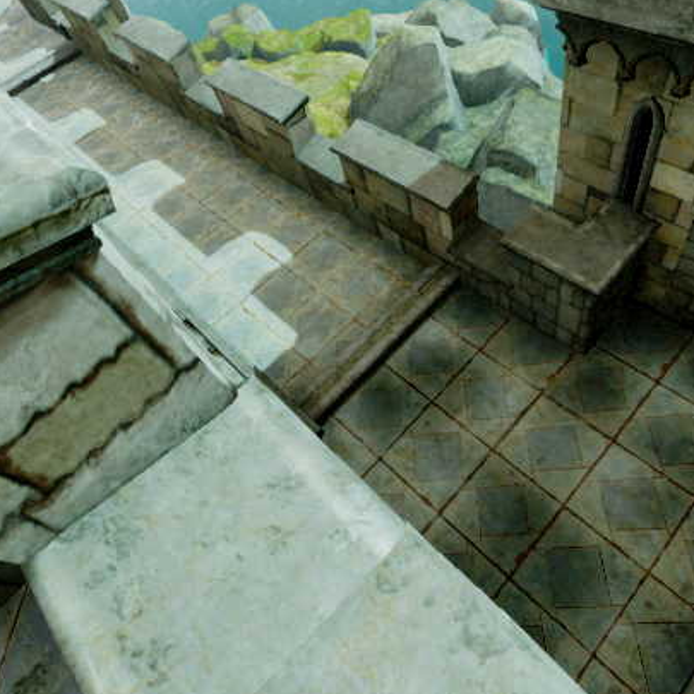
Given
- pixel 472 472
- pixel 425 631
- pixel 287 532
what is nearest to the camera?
pixel 425 631

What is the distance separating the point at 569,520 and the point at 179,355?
237 inches

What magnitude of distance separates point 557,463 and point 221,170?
865cm

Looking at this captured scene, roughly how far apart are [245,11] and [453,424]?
4020 centimetres

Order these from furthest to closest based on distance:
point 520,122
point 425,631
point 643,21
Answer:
1. point 520,122
2. point 643,21
3. point 425,631

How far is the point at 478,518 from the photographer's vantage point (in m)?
6.46

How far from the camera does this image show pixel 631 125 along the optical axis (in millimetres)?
5362

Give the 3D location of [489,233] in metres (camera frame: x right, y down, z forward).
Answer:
(2.01, -1.60, 7.47)

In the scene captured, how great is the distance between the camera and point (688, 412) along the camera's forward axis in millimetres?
6436

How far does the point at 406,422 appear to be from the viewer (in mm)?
7264

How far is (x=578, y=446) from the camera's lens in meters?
6.57

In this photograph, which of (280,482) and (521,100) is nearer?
(280,482)

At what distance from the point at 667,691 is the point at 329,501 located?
18.9ft

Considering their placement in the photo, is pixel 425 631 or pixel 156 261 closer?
pixel 425 631

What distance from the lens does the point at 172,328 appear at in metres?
1.22

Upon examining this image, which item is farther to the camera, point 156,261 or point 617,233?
point 156,261

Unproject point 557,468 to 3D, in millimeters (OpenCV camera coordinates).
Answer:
(2500, 1410, 6504)

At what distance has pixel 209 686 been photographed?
1124 mm

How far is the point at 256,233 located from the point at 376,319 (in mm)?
3406

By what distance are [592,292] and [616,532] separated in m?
2.62

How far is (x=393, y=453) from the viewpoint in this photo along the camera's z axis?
7.11 m

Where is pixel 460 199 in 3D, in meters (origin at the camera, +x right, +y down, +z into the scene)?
(1.49, -1.94, 6.94)

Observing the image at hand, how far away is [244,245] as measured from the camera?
395 inches
